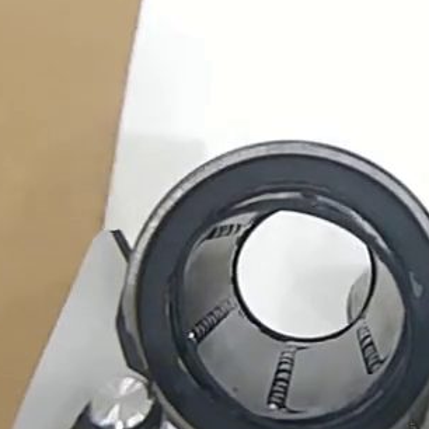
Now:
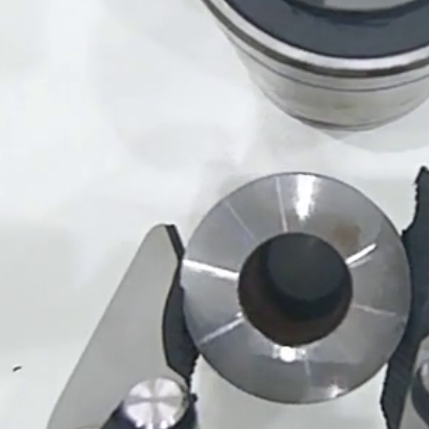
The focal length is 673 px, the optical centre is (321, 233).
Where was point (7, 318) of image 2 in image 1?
hidden
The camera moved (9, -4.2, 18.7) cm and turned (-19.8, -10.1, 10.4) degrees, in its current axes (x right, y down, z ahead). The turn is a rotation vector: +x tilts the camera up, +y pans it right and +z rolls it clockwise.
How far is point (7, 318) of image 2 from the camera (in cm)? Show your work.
Same point in image 1: hidden, so can't triangulate
Estimated depth: about 16.3 cm
